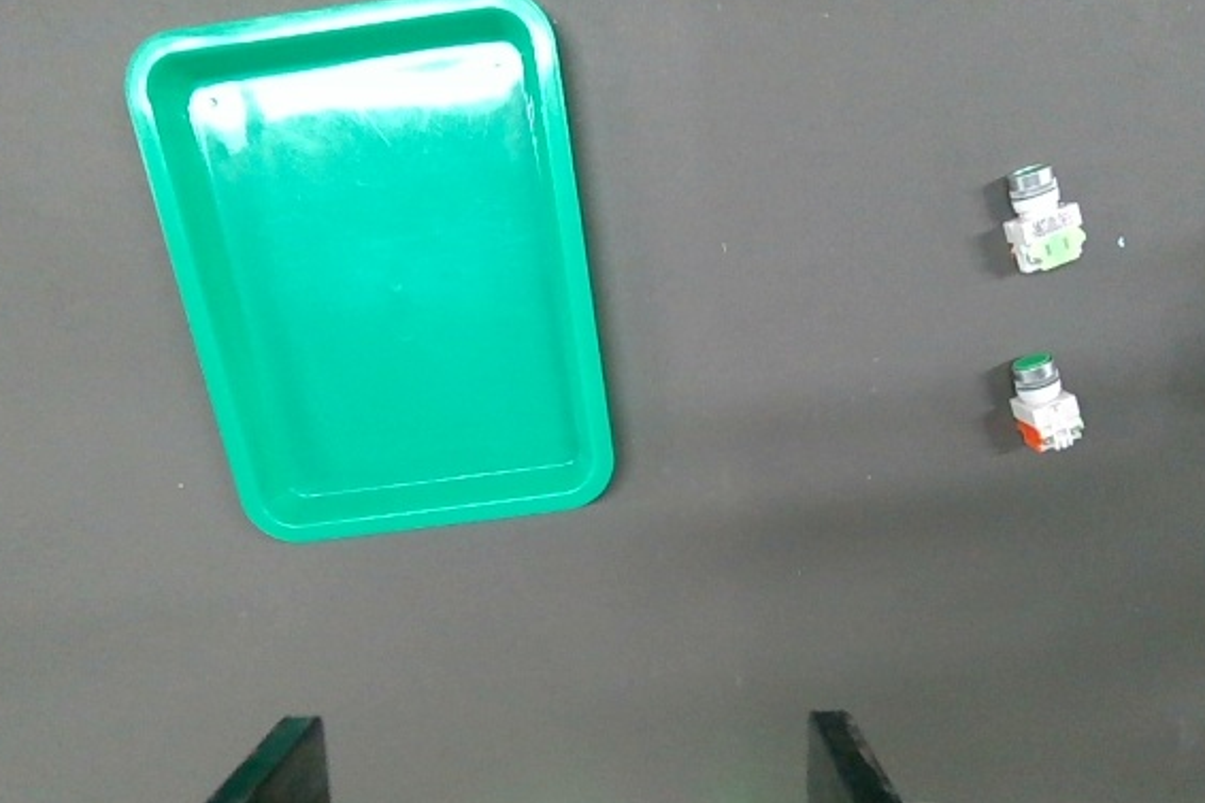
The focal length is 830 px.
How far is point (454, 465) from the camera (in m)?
0.59
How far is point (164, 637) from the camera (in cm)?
63.7
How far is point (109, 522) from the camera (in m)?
0.61
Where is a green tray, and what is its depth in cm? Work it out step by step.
Pixel: (362, 165)
Opposite edges: (333, 10), (406, 527)
Span in the image = sqrt((406 - 333)^2 + (527 - 10)^2) = 522 px
Physical span ≈ 33.2 cm
Distance from the camera = focal length * physical span / span in the image = 830 * 33.2 / 522 = 52.8 cm
